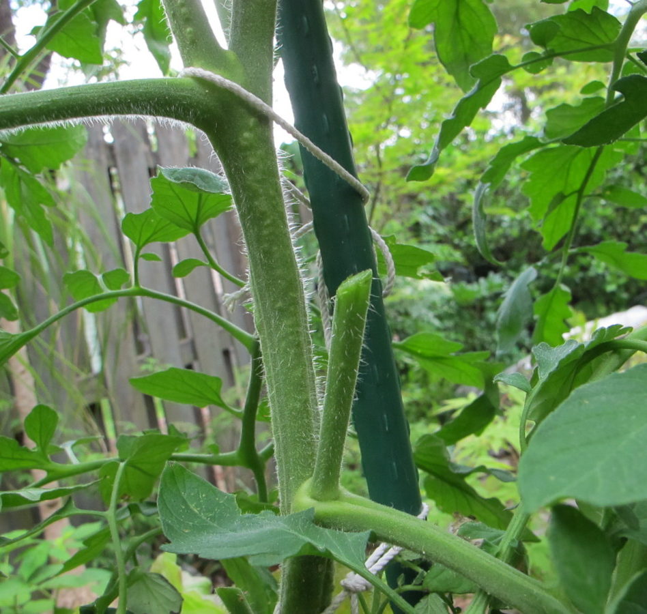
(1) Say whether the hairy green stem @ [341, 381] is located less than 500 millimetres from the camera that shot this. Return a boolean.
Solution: true
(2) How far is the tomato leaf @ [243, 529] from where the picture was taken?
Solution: about 256 millimetres
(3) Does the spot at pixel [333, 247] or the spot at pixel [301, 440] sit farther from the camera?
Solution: the spot at pixel [333, 247]
